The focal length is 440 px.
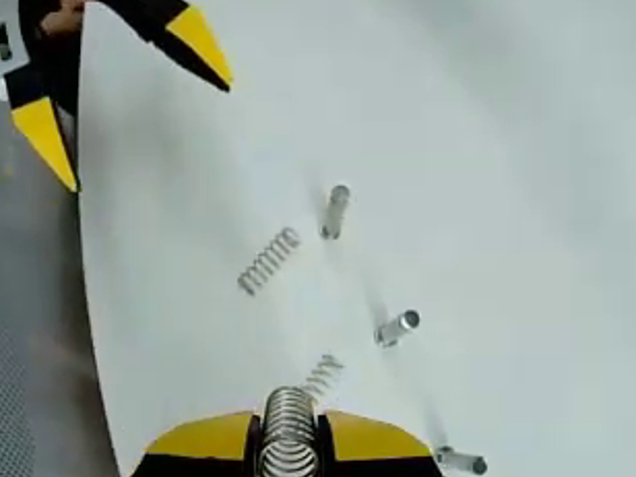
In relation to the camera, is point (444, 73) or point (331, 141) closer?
point (331, 141)

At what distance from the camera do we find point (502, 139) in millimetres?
373

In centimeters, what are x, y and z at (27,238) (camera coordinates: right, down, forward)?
(-21.6, 0.1, 27.6)

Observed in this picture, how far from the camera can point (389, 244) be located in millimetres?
321

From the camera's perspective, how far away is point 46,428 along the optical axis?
0.23m

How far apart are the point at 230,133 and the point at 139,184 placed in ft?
0.28

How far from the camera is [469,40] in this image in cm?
42.6

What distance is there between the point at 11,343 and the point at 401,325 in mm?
252

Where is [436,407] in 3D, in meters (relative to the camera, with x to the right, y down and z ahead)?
(0.083, 0.115, 0.277)

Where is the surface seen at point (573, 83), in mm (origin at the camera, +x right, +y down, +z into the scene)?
(299, -173, 422)

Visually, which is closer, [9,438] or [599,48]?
[9,438]

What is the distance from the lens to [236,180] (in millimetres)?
331

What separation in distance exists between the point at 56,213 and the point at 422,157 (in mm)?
303

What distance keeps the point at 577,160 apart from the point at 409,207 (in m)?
0.20

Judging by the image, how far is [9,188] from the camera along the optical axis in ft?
0.88

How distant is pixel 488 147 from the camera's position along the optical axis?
1.204ft

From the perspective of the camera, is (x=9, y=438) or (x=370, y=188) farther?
(x=370, y=188)

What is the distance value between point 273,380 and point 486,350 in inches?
6.02

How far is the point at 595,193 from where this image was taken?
1.191 feet

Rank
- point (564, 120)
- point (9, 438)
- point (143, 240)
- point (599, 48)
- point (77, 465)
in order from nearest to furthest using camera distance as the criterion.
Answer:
point (9, 438) < point (77, 465) < point (143, 240) < point (564, 120) < point (599, 48)

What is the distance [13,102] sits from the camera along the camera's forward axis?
163mm

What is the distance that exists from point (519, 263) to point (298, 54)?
0.891 ft

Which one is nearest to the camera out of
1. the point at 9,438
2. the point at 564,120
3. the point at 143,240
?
the point at 9,438
